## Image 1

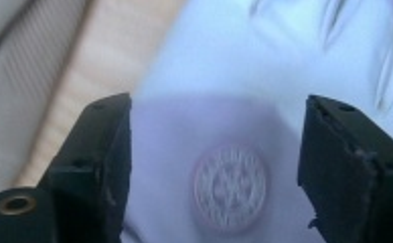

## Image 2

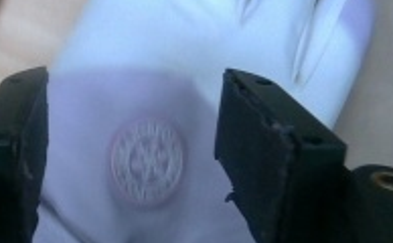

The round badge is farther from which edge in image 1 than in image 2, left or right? left
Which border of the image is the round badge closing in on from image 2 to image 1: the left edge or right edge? right edge
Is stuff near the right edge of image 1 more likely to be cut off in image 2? no
